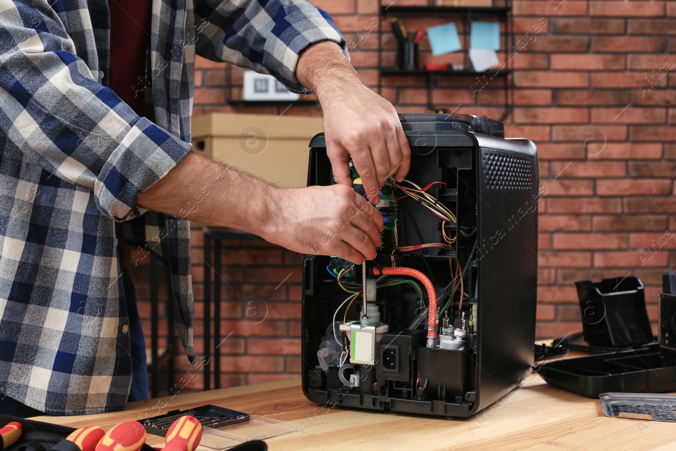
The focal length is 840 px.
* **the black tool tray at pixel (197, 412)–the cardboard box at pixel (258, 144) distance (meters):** 1.08
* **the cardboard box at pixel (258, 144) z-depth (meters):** 1.90
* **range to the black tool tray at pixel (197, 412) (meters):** 0.89
